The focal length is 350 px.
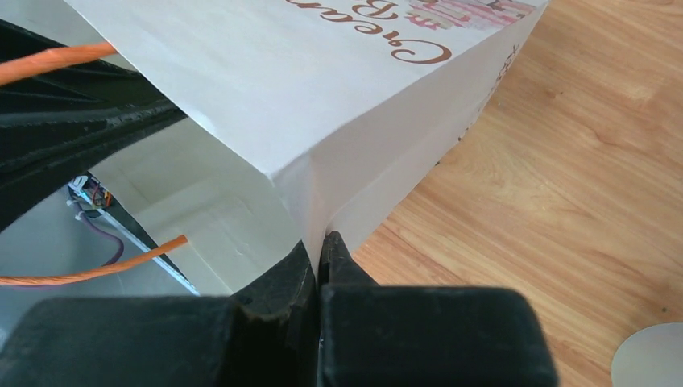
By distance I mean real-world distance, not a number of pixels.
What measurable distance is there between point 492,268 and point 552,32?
224 mm

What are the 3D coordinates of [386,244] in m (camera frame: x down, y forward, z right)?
(0.058, 0.377, 0.052)

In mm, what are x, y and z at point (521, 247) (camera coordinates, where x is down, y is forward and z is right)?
(54, 334, 178)

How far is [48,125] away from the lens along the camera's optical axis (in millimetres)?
110

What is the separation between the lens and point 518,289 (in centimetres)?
33.9

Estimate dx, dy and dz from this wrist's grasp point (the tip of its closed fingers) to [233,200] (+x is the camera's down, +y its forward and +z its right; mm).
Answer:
(-13, 59, -57)

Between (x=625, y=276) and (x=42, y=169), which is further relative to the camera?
(x=625, y=276)

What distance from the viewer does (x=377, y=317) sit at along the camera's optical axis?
0.107ft

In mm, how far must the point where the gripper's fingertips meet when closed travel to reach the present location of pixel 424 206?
231

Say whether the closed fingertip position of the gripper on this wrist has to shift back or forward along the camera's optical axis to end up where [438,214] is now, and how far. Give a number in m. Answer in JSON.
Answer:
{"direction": "forward", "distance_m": 0.206}

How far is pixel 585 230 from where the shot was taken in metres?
0.315

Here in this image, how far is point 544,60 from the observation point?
1.013 feet

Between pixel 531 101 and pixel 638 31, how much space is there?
0.093 m

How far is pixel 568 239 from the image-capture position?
320mm

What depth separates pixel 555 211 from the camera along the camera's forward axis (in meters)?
0.321

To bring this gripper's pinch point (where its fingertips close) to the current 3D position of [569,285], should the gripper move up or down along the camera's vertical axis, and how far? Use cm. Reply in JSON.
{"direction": "down", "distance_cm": 7.0}

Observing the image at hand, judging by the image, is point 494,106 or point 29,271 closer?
point 494,106

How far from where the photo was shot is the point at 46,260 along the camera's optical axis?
539mm

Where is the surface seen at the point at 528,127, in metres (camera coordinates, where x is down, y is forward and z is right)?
(-0.059, 0.320, 0.177)

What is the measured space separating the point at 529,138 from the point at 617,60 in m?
0.091

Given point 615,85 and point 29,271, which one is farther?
point 29,271

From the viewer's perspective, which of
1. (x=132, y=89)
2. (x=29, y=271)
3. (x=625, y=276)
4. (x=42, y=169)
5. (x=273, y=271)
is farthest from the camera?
(x=29, y=271)

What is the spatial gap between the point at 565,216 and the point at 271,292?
0.330 m

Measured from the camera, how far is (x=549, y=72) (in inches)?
12.16

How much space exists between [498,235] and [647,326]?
14.7 centimetres

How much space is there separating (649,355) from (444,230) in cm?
20.2

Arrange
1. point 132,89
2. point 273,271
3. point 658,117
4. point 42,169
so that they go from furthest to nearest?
point 658,117 > point 132,89 > point 42,169 > point 273,271
